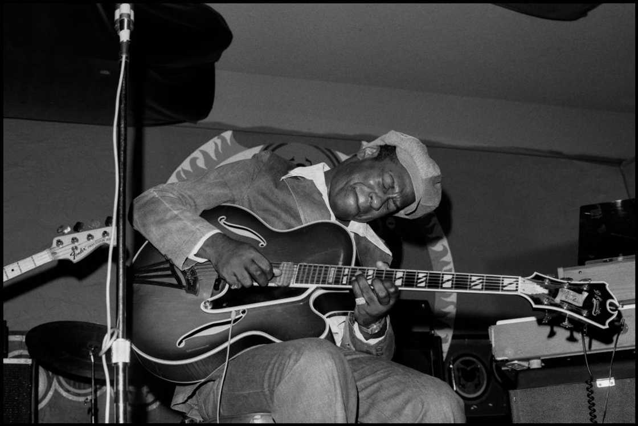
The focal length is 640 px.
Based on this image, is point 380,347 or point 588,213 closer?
point 380,347

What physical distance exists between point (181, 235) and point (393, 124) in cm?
302

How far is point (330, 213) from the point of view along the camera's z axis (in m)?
2.47

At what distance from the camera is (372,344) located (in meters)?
2.22

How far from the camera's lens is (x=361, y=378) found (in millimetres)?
2033

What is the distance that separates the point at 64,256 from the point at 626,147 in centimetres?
442

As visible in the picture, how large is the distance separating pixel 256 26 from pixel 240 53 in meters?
0.33

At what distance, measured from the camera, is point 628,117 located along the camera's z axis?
5430mm

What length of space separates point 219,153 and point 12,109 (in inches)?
51.5

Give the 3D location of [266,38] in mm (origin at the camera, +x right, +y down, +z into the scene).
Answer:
(-345, -1155, 4223)

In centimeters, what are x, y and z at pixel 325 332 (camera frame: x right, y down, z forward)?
(2, 39, 210)

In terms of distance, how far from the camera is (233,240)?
2.03 m

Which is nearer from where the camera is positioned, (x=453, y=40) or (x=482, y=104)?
(x=453, y=40)

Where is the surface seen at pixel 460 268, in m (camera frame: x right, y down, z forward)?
(1.01, 0.40, 4.55)

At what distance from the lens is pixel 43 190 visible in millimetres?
3879

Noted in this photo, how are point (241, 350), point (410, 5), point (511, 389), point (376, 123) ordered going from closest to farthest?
point (241, 350) < point (511, 389) < point (410, 5) < point (376, 123)

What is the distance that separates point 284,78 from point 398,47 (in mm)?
875

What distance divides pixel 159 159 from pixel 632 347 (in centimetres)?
298

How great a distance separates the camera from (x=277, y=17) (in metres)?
4.02

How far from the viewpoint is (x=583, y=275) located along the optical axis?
8.23 feet

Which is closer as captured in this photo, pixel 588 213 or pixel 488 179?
pixel 588 213

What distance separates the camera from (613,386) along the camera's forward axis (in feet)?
7.62

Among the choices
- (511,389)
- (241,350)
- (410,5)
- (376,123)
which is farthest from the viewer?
(376,123)
